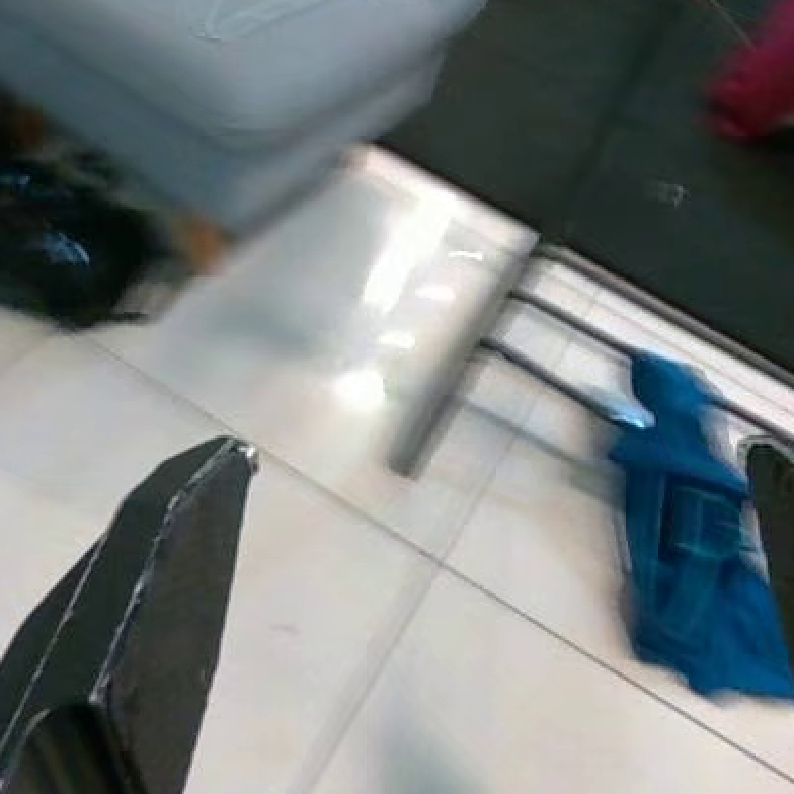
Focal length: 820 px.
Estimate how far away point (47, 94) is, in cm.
89.2
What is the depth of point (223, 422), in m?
0.918
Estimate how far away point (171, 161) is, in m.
0.865
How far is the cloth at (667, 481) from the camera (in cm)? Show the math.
Real span: about 40.3 cm
Opposite edges: (636, 357), (720, 690)
Span in pixels = sqrt((720 - 636)^2 + (690 - 357)^2) = 343 px
Depth = focal length * real span / span in pixels = 820 * 40.3 / 343 = 96.3 cm
